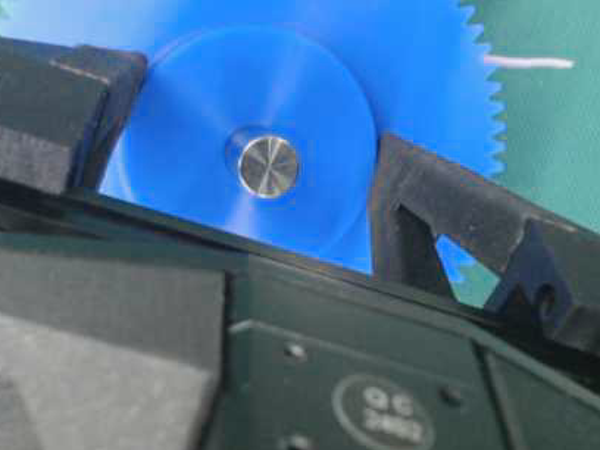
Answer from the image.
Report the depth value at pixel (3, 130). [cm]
12.0 cm
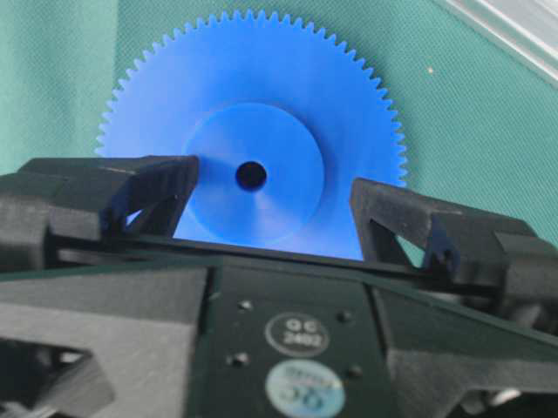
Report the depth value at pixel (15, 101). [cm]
22.9 cm
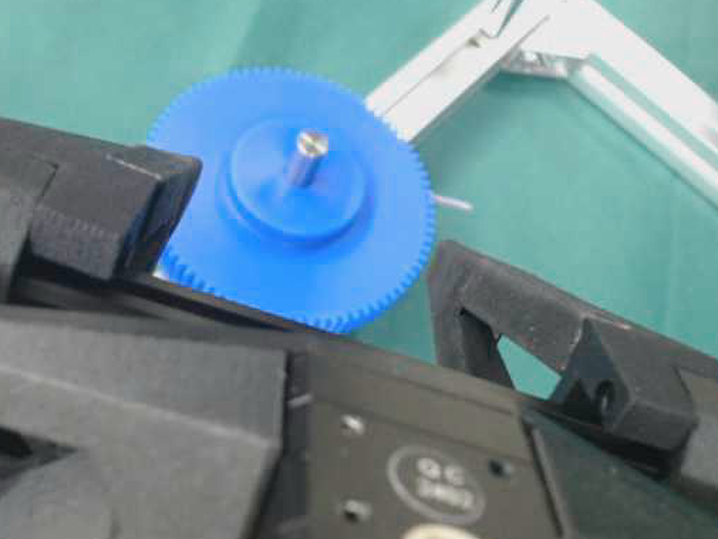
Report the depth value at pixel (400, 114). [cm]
41.2 cm
